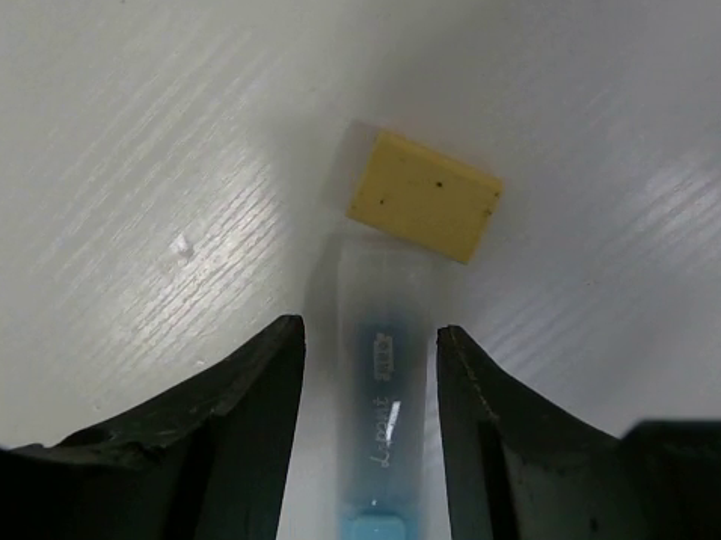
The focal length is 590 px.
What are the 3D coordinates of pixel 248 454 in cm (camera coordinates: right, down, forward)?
(-1.8, 3.0, 9.8)

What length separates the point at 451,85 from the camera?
0.142 meters

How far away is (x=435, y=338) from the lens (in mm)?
162

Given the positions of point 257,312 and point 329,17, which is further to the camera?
point 257,312

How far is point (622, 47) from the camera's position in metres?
0.138

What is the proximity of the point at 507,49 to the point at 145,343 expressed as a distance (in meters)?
0.122

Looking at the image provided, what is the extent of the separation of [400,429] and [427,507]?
0.114 ft

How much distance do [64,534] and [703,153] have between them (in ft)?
0.505

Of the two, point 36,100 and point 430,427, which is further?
point 430,427

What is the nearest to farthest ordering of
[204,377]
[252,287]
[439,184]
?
[204,377] < [439,184] < [252,287]

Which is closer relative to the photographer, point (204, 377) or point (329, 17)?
point (204, 377)

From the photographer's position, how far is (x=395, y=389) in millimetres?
155

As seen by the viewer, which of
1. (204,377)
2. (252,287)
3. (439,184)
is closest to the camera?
(204,377)

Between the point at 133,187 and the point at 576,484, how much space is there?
13.7 cm

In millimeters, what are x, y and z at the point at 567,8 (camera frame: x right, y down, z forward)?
(49, -62, 136)

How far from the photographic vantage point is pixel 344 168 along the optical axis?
0.488 ft

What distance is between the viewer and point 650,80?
0.139m

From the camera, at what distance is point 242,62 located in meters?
0.143

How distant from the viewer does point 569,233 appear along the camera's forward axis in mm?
151

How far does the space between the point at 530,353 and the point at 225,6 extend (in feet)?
0.385

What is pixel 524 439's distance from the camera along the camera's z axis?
73 mm

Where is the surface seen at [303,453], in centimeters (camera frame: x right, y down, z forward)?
(-1.6, 5.3, 17.3)

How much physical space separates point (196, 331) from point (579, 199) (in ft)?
0.352
